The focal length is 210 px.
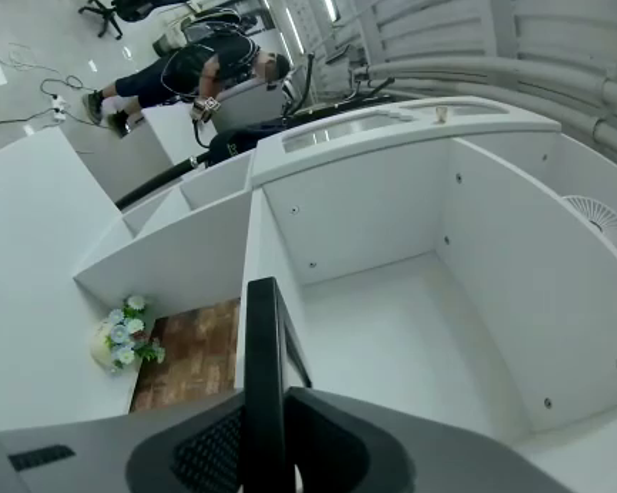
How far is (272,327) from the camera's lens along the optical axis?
0.326ft

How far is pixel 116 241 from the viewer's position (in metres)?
0.511

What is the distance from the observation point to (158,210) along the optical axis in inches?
17.50

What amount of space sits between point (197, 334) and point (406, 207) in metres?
0.585

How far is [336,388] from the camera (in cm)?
29.6

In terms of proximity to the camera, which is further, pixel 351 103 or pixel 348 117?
pixel 351 103

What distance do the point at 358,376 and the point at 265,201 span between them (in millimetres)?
308

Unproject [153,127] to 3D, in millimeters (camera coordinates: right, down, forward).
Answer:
(-782, -666, 919)

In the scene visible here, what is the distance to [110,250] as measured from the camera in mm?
480

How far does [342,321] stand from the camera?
38.5 cm

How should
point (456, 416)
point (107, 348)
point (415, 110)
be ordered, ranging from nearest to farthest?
point (456, 416) < point (107, 348) < point (415, 110)

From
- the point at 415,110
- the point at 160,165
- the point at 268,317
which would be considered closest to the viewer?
the point at 268,317

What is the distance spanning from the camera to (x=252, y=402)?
0.079 metres

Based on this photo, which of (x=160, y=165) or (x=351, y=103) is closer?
(x=351, y=103)

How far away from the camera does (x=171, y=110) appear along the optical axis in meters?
1.171

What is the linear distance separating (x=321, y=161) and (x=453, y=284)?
0.333m

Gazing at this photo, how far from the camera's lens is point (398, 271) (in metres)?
0.442

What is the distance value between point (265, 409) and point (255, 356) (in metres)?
0.025

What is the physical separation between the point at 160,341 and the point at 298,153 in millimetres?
631

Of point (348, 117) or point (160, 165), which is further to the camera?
point (160, 165)

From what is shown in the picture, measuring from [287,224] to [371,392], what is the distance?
30.4cm

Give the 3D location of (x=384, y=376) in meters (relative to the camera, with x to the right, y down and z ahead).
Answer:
(0.124, 0.198, 0.293)

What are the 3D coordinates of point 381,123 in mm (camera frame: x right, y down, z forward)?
(153, -257, 426)
